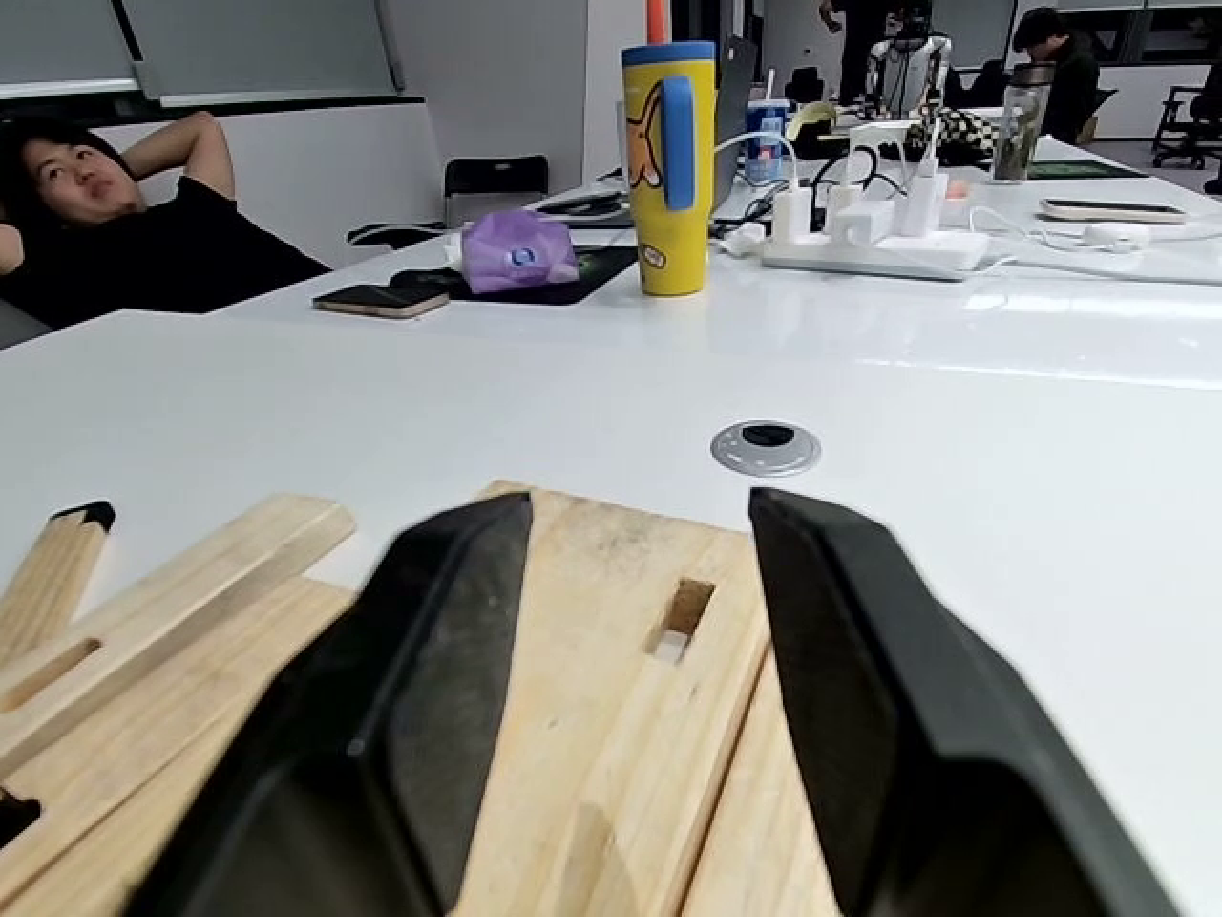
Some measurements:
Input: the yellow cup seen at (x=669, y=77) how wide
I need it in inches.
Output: 3.0 inches
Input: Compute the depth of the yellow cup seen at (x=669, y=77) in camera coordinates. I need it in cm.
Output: 46.9 centimeters
